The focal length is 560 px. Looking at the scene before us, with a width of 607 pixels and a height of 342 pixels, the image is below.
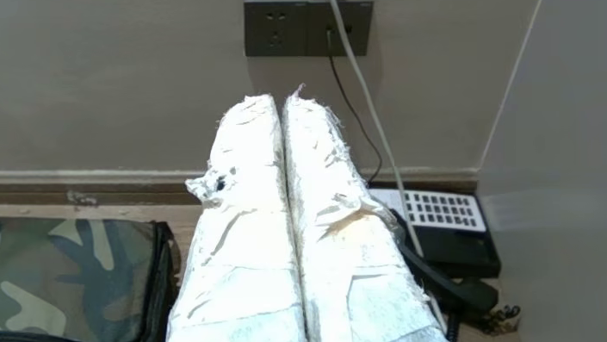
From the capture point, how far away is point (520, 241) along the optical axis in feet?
2.895

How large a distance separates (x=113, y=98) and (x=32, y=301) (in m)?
0.340

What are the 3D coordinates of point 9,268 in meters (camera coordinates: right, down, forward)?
(-0.386, 0.129, 0.689)

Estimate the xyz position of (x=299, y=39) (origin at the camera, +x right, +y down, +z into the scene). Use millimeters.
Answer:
(-8, -190, 799)

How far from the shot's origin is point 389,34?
2.669 ft

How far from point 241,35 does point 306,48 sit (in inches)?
3.83

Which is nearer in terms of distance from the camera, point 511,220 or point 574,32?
point 574,32

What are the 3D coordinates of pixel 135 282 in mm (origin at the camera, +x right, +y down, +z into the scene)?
(-218, 145, 704)

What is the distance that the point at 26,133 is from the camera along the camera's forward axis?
2.932 ft

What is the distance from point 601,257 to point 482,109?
31.9 centimetres

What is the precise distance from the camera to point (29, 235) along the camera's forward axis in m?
0.720

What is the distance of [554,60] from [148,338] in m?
0.631

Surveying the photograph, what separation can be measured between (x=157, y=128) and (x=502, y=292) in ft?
2.034

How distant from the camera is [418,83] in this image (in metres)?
0.882

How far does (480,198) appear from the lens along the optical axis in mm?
1033

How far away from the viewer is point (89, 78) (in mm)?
824

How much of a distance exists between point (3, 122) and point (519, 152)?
32.46 inches

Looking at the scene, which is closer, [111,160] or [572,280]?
[572,280]

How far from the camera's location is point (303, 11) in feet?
2.515

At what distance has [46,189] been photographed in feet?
3.193

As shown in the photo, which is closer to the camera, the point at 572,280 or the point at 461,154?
the point at 572,280
